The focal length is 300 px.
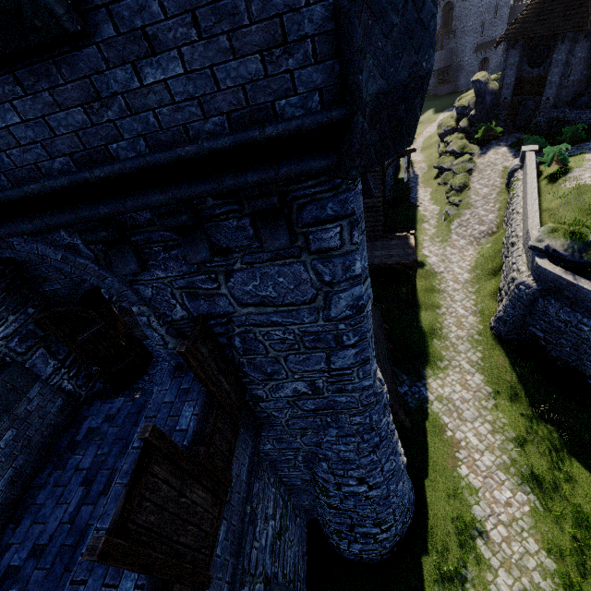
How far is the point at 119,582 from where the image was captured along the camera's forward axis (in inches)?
124

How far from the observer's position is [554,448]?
40.3 feet

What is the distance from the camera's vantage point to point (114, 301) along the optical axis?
32.2ft

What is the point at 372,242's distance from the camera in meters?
20.4

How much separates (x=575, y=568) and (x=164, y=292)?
15.4 m

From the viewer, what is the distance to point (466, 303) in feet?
61.0

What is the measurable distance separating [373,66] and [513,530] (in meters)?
15.3

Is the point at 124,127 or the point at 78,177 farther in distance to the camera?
the point at 78,177

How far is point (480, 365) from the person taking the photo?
1556cm

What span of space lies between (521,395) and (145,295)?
54.8ft

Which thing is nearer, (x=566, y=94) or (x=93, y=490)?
(x=93, y=490)

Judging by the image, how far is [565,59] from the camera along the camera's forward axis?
23.7 metres

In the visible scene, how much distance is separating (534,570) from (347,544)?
20.4 ft

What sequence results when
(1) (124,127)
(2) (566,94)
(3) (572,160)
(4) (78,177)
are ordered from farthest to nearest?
(2) (566,94) → (3) (572,160) → (4) (78,177) → (1) (124,127)

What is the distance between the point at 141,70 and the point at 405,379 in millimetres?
16649

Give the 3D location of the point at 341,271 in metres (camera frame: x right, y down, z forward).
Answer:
(0.60, -0.32, 3.88)

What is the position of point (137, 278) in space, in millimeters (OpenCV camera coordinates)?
(-2219, -239, 4141)

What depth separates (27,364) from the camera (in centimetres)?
557

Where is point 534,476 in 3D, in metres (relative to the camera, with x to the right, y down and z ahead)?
(9.49, 7.22, 11.75)

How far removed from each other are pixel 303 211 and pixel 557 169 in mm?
26542

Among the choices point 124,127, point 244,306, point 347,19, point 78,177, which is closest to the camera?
point 347,19

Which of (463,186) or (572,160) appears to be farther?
(463,186)

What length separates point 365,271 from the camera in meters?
4.18
